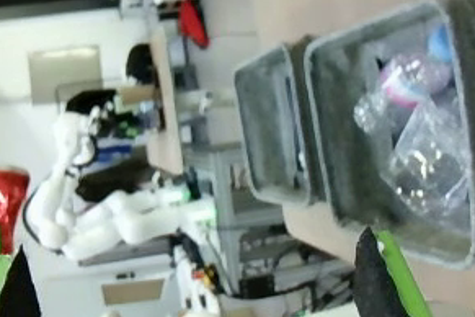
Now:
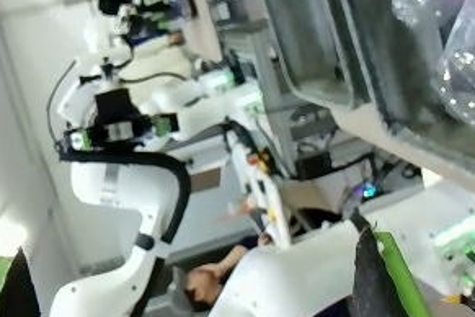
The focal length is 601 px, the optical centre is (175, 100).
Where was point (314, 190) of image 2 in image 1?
[253, 316]
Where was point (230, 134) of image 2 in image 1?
[178, 249]
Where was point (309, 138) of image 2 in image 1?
[254, 261]
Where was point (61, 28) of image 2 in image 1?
[25, 125]
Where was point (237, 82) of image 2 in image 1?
[192, 198]
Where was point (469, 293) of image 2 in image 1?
out of view
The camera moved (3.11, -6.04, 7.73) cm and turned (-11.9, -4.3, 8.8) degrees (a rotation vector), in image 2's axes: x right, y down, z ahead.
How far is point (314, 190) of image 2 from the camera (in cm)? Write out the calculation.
Same point in image 1: (253, 316)
Lens distortion: too large to triangulate
Estimated depth ≈ 249.5 cm
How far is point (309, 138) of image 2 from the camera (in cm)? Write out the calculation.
Same point in image 1: (254, 261)
Lens distortion: too large to triangulate
Estimated depth ≈ 240.9 cm
